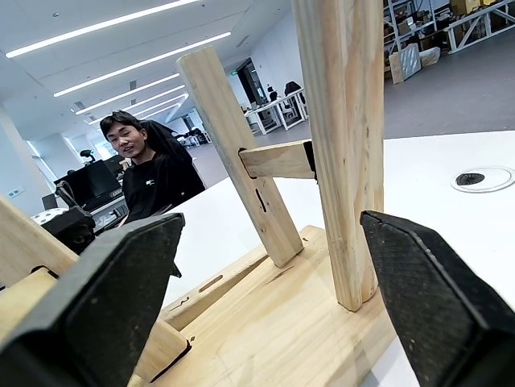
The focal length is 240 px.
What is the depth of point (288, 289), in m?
0.214
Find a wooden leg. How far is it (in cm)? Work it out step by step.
Position in the image: (203, 72)
Edge pixels: (193, 53), (288, 261)
Size in pixels = √((288 − 193)² + (261 − 53)²) = 229 px
Physical size ≈ 19.8 cm
Distance = focal length × physical size / size in pixels = 240 × 19.8 / 229 = 20.8 cm
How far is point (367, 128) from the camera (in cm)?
10.7
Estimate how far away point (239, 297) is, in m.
0.234
